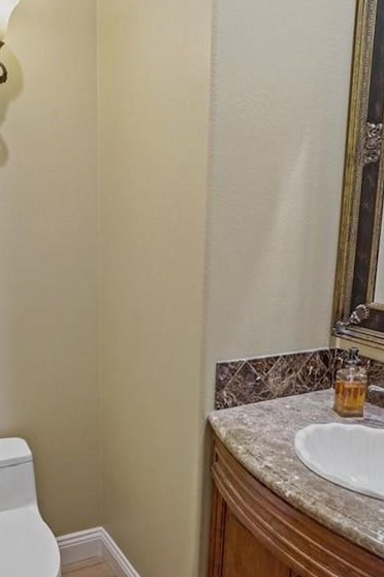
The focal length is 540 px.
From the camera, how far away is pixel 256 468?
1294 mm

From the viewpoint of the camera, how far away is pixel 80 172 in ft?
7.00

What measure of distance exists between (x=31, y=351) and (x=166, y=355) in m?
0.65

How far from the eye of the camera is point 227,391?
1.62m

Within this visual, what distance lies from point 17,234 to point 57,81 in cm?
58

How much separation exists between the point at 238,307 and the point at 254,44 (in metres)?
0.71

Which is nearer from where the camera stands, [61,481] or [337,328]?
[337,328]

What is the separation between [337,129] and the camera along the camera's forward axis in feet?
5.70

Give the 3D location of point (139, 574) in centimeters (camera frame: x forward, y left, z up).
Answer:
(199, 20, -111)

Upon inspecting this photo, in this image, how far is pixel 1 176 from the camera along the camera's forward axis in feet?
6.45

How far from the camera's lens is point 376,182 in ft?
5.63

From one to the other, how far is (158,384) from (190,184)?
66 centimetres

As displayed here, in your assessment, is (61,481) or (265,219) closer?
(265,219)

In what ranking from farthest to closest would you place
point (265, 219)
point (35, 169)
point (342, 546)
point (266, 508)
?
point (35, 169) → point (265, 219) → point (266, 508) → point (342, 546)

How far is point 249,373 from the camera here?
5.42ft

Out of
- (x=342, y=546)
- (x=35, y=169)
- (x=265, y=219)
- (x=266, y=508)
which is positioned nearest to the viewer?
(x=342, y=546)

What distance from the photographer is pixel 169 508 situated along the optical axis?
5.76ft

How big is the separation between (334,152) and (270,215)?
306 mm

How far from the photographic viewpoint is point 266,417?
5.16 ft

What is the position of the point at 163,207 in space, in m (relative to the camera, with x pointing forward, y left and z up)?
(1.73, 0.09, 0.25)

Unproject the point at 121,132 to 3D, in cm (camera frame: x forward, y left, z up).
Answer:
(198, 26, 55)

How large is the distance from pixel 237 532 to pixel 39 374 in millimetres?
1030
